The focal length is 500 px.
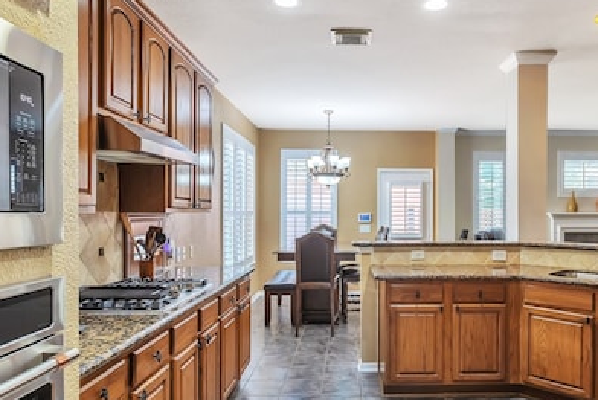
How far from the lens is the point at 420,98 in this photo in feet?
18.3

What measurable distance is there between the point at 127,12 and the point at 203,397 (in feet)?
6.84

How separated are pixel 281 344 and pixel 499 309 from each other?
2.34 metres

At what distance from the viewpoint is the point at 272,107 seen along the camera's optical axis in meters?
6.34

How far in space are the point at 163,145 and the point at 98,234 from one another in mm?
720

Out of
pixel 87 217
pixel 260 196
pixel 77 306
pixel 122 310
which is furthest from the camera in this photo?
pixel 260 196

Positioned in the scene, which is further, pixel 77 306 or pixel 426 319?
pixel 426 319

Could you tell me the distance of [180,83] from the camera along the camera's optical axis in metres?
3.71

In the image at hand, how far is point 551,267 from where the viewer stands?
3.58 meters

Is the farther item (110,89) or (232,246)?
(232,246)

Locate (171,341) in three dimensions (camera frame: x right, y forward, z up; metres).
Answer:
(-0.54, 2.22, -0.61)

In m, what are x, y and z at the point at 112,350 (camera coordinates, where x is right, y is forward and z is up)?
(-0.58, 1.64, -0.47)

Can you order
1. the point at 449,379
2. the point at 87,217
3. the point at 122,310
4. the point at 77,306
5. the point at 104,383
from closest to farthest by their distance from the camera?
1. the point at 77,306
2. the point at 104,383
3. the point at 122,310
4. the point at 87,217
5. the point at 449,379

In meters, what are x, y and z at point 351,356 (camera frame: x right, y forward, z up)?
(0.49, 4.46, -1.43)

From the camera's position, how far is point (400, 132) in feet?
26.0

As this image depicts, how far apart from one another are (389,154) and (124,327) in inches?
255

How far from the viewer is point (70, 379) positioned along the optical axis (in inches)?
43.8

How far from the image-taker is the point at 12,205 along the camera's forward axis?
91 centimetres

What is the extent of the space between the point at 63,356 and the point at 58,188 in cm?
32

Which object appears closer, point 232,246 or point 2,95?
point 2,95

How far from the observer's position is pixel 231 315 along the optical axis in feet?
10.7

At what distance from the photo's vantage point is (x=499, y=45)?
146 inches

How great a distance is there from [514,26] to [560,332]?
6.89 feet
